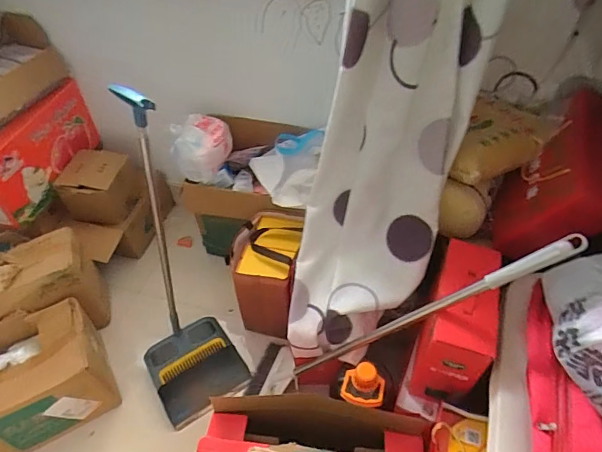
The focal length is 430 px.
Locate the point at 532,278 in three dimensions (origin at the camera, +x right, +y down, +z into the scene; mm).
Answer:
(470, 106, 874)

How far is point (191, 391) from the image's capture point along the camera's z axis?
1138 mm

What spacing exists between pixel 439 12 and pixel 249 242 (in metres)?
0.695

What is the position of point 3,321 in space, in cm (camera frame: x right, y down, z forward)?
(-76.2, 24.3, 109.9)

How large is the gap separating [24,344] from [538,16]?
1.426m

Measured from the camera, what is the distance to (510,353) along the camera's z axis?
808 millimetres

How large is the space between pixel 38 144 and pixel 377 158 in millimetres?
1003

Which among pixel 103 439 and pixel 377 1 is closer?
pixel 377 1

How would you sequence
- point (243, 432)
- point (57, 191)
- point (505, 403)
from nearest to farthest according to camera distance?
point (505, 403) → point (243, 432) → point (57, 191)

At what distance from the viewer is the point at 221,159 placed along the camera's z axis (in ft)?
3.923

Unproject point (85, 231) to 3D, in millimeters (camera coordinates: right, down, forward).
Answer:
(-673, 16, 1341)

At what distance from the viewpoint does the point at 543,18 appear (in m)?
0.886

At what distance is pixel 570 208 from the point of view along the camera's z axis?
0.801 metres

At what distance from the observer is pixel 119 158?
4.450 feet

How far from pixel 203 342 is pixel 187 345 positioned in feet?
0.154

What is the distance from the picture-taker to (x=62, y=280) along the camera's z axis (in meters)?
1.128

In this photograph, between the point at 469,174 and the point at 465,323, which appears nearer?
the point at 465,323

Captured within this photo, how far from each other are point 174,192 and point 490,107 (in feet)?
3.523

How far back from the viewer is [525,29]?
35.83 inches

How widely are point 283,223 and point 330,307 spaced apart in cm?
31.3

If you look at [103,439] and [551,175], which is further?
[103,439]

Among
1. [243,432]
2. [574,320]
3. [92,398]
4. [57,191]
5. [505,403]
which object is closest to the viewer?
[574,320]

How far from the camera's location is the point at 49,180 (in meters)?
1.297
